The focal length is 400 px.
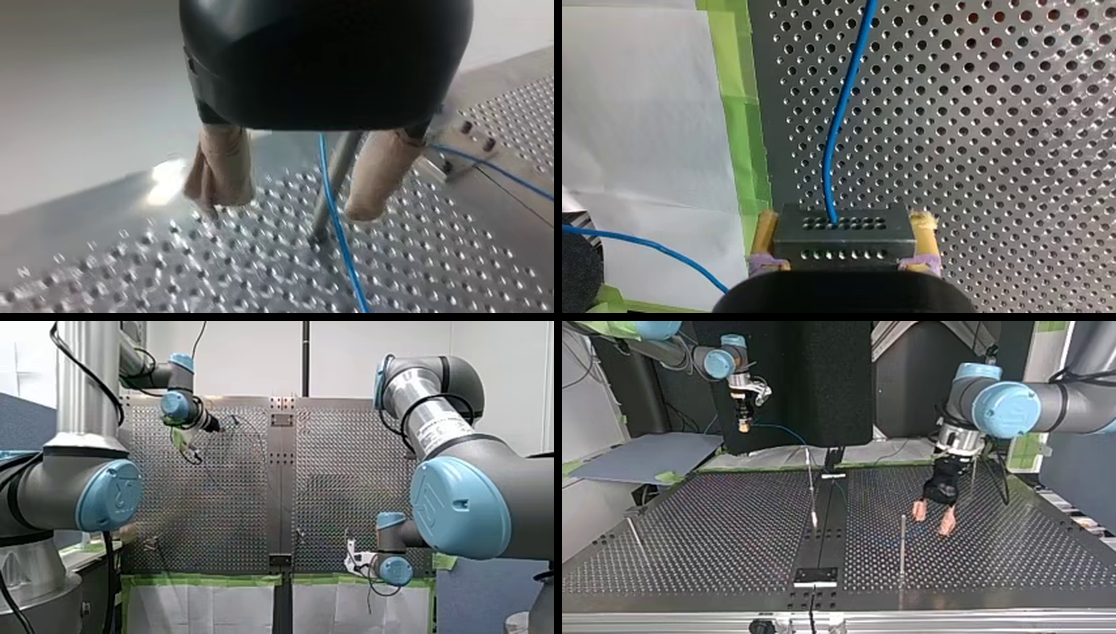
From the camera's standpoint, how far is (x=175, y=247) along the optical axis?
269 millimetres

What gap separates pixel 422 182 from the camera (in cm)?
36.4

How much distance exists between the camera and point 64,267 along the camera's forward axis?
245 mm

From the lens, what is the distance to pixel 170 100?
416mm

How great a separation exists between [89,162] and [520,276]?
1.158 ft

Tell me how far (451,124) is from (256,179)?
0.245 m

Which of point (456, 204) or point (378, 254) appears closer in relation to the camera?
point (378, 254)

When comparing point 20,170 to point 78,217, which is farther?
point 20,170

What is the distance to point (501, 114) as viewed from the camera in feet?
1.582

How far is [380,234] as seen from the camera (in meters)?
0.311

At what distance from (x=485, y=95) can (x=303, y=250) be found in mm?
362

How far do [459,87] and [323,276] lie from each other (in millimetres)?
359

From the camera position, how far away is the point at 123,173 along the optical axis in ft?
1.059

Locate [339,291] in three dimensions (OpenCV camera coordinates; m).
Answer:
(0.040, 0.083, 0.268)

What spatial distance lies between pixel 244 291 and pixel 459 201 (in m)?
0.213

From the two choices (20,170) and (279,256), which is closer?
(279,256)

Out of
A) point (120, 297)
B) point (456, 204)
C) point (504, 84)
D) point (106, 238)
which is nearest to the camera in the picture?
point (120, 297)

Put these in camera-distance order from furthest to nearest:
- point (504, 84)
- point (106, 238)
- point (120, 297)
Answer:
point (504, 84) > point (106, 238) > point (120, 297)

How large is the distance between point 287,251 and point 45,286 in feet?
0.499

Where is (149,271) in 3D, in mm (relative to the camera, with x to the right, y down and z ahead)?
(-84, 66, 254)

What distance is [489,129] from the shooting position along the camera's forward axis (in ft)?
1.478

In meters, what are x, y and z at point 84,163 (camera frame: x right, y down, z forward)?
(-0.161, -0.004, 0.325)

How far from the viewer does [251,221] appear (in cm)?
29.6
